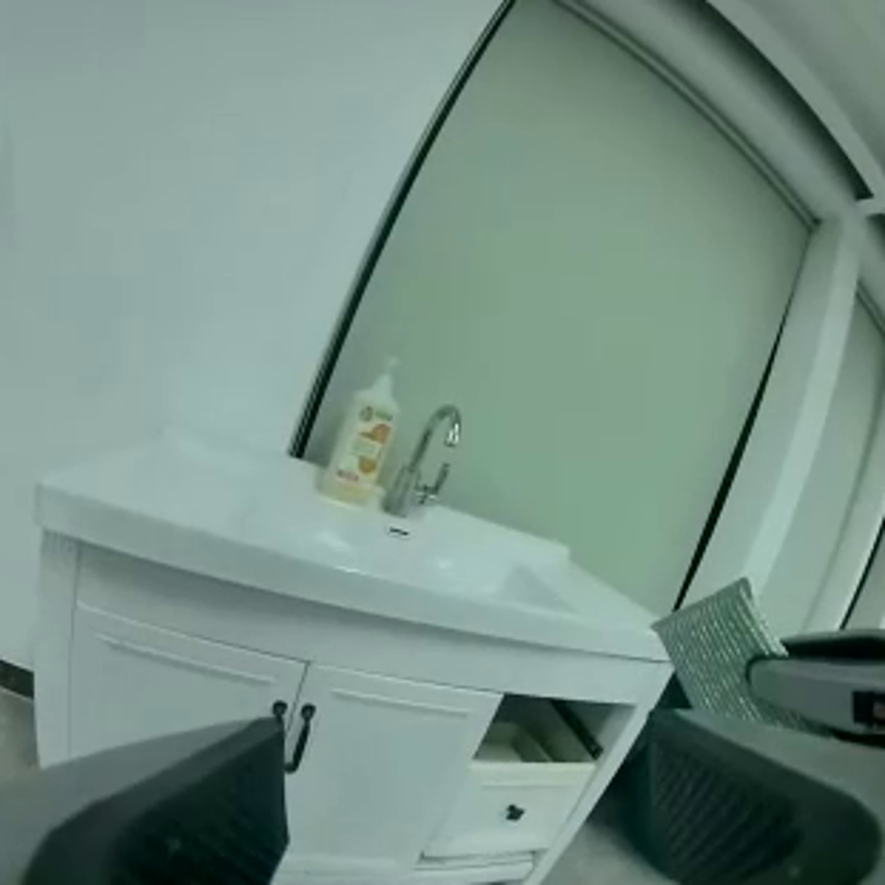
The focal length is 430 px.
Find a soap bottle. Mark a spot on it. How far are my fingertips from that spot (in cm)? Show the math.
Where the fingertips would meet: pixel (496, 701), depth ≈ 11.0 cm
Soap bottle: pixel (374, 439), depth ≈ 82.5 cm
Forward = object depth − fingertip depth = 82.5 − 11.0 = 71.5 cm
Right of the fingertips ≈ -19.0 cm
Down from the fingertips ≈ -18.0 cm
Distance = √(forward² + right² + down²) = √(71.5² + (-19.0)² + (-18.0)²) = 76.1 cm
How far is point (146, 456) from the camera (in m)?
0.600
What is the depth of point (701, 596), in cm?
149.8
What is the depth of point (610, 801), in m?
1.287
